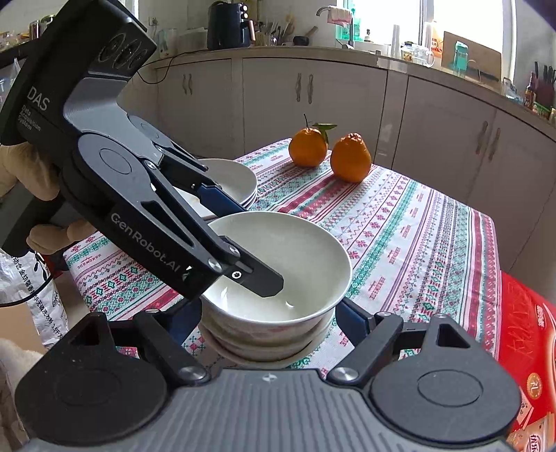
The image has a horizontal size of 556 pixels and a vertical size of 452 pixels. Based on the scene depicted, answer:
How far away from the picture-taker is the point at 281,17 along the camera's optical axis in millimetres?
1212

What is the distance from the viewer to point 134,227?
0.08 m

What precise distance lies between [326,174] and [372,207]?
0.13m

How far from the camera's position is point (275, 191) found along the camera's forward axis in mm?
440

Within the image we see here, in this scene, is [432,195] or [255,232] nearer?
[255,232]

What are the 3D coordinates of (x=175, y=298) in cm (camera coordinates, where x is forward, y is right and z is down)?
(26.2, -10.2, 6.5)

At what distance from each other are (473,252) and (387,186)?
0.713ft

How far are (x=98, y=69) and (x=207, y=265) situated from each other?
10.5 cm

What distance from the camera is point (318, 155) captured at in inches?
19.39

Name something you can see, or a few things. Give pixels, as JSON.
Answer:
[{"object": "red box", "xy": [525, 351]}, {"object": "white bowl", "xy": [278, 264]}]

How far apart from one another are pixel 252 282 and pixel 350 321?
0.180 feet

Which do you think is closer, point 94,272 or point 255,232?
point 255,232

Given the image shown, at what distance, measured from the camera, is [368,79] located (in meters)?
0.85

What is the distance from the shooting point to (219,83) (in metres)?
1.27

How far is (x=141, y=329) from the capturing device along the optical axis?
0.257 ft

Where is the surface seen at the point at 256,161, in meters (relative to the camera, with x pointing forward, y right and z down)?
(0.531, -0.027, -0.163)

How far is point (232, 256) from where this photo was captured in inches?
4.63

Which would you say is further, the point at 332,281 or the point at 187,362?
the point at 332,281
